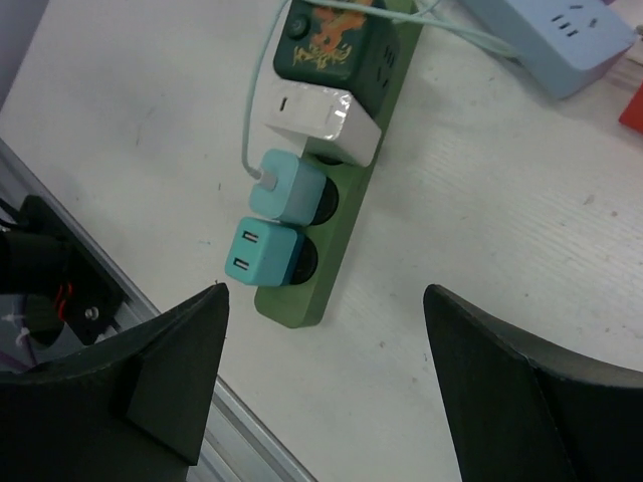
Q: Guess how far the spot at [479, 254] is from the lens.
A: 25.8 centimetres
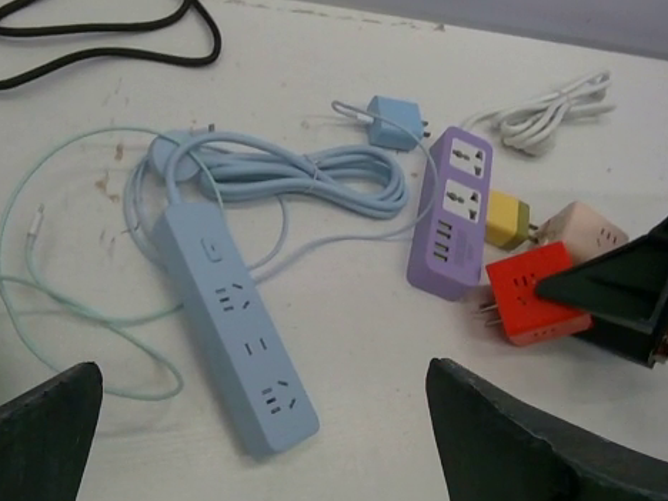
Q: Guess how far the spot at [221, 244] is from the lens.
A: 37.3 centimetres
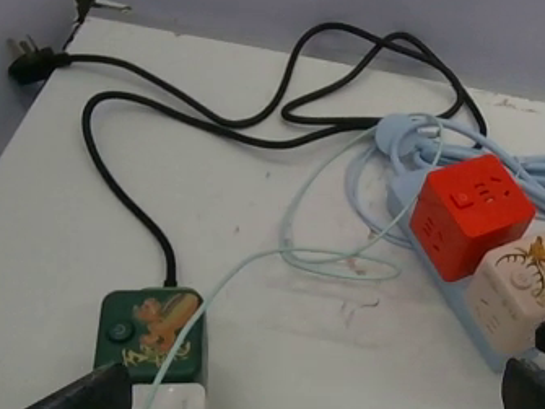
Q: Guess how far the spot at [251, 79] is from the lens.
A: 61.7 centimetres
